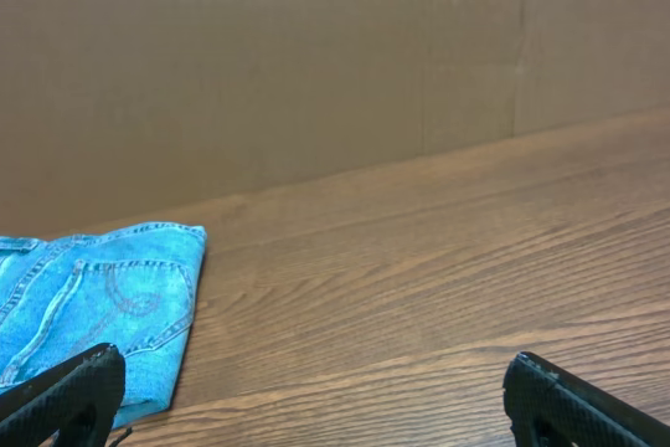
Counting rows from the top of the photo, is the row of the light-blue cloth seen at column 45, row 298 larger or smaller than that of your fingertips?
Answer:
smaller
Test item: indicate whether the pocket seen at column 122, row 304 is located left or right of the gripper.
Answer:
left
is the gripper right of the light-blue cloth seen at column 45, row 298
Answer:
yes
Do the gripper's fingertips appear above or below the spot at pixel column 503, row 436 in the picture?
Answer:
above
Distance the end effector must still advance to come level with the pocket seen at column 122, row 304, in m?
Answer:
0.22 metres
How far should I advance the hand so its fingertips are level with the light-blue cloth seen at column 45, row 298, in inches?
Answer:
9 inches
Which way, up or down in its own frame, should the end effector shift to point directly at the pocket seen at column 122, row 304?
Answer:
down
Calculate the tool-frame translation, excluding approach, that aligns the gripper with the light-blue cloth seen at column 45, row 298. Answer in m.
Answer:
left by 0.25 metres; down by 0.15 metres
